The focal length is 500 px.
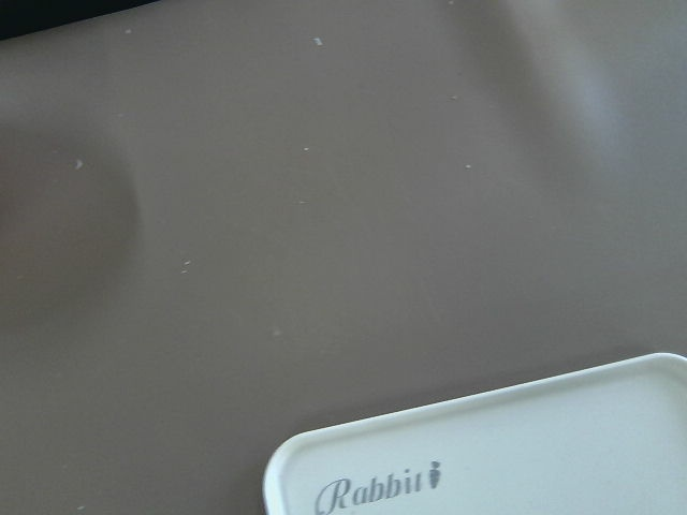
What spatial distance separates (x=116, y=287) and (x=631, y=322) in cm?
37.1

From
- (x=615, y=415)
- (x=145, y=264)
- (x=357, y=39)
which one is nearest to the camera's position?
(x=615, y=415)

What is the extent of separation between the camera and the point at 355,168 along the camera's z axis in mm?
384

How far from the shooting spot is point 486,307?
355 mm

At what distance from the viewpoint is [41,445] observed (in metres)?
0.35

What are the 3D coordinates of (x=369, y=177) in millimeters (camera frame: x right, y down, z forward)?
(20, -63, 382)

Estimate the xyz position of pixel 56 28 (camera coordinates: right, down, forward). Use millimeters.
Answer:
(-246, -199, 425)

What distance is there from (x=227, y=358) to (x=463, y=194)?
211 millimetres

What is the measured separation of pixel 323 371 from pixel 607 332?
0.654 ft

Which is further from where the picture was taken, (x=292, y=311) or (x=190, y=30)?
(x=190, y=30)

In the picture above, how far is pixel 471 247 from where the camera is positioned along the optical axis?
0.37m

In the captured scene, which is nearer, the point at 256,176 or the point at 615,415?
the point at 615,415

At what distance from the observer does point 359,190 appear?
1.245 feet

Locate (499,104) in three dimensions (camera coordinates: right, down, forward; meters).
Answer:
(0.122, -0.122, 0.391)

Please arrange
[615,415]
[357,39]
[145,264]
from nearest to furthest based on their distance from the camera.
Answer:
1. [615,415]
2. [145,264]
3. [357,39]

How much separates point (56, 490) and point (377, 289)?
0.856 feet

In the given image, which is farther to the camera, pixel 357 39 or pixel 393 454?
pixel 357 39

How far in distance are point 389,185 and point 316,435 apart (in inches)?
7.39

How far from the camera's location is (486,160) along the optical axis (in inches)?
14.98

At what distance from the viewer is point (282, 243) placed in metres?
0.37

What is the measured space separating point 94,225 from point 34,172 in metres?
0.07

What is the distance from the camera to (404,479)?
1.085ft

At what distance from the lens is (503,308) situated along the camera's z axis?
35.4 cm
